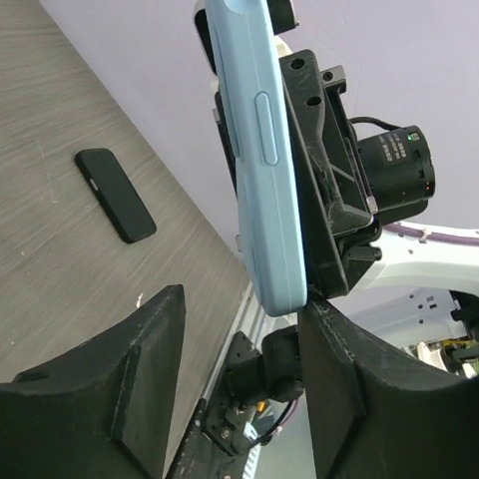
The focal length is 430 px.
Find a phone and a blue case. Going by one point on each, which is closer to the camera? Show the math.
Phone: pixel (98, 164), depth ≈ 62.9 cm
Blue case: pixel (256, 177), depth ≈ 11.1 cm
Depths: 11.1 < 62.9
Closer to the camera: blue case
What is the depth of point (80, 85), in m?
0.706
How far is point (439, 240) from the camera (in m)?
0.419
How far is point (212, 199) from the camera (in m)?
0.836
